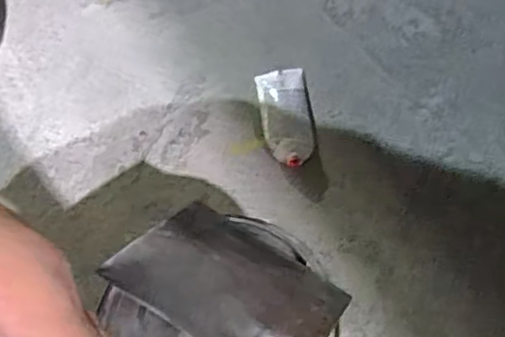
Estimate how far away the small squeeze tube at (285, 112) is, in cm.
55.5
